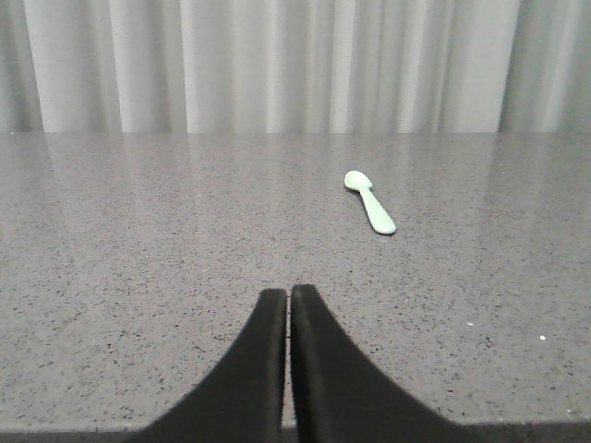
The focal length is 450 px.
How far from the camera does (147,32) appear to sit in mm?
800

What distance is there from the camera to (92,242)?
1.397 ft

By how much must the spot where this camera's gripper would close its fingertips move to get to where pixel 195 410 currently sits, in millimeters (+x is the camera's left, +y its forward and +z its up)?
(13, -54, 0)

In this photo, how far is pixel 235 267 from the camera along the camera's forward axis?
384mm

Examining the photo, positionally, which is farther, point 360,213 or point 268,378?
point 360,213

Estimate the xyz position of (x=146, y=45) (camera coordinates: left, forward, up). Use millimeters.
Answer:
(244, 807, 276)

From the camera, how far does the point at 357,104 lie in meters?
0.842

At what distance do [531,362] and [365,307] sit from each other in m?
0.107

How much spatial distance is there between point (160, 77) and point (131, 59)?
0.061 m

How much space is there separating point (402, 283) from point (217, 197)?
25.3 centimetres

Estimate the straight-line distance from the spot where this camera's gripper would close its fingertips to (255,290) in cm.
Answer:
23.6

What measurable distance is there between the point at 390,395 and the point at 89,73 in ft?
2.939

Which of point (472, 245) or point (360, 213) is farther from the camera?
point (360, 213)

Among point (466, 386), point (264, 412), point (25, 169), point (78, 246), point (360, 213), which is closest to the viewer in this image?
point (264, 412)

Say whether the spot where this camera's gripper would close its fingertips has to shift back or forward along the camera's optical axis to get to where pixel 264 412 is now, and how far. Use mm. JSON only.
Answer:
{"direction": "back", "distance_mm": 54}

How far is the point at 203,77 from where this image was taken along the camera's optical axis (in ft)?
2.658

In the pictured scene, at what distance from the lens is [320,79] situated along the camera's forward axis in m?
0.846

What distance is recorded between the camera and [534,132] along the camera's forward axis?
2.780 ft

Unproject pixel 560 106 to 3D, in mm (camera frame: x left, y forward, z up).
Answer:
(-501, 842, 177)

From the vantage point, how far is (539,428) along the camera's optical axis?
242 millimetres

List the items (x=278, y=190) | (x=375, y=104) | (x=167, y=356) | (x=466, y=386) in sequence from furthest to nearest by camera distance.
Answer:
(x=375, y=104) > (x=278, y=190) > (x=167, y=356) > (x=466, y=386)

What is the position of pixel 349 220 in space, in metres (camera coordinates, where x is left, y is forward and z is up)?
(-0.066, 0.474, -0.018)

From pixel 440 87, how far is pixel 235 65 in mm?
382

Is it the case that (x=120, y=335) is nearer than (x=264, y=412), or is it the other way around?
(x=264, y=412)

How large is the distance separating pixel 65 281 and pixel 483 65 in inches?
29.63

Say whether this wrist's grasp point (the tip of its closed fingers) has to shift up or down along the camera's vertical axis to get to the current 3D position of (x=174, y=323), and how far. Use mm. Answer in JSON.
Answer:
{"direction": "down", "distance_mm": 52}

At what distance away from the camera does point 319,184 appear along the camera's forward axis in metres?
0.578
